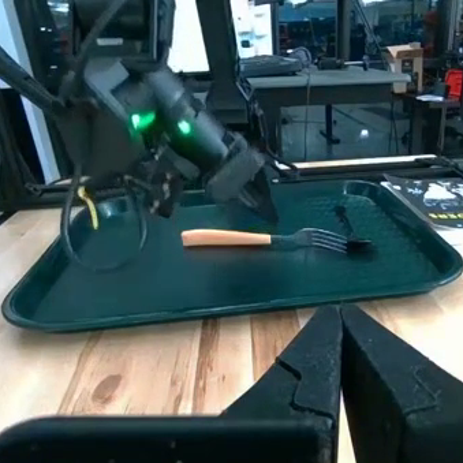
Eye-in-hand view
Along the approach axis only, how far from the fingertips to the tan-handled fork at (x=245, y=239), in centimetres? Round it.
42 cm.
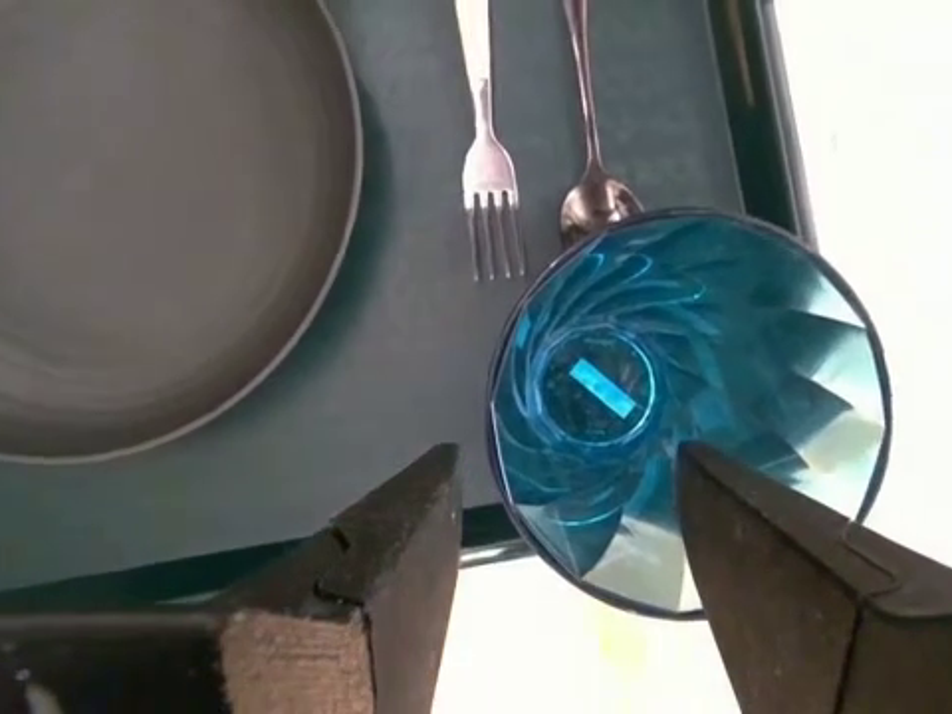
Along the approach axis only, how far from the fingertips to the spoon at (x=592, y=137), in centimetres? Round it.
22 cm.
